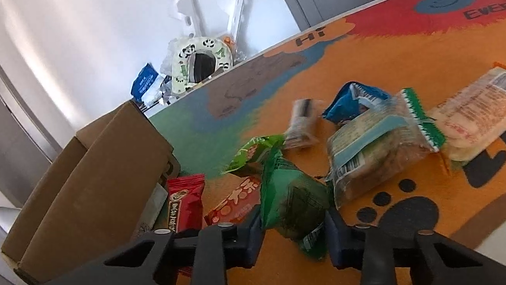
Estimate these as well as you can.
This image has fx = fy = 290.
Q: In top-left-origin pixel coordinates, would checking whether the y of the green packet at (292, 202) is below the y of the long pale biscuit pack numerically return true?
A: no
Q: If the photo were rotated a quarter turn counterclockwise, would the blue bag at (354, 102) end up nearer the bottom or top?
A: top
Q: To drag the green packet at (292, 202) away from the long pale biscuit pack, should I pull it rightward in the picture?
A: no
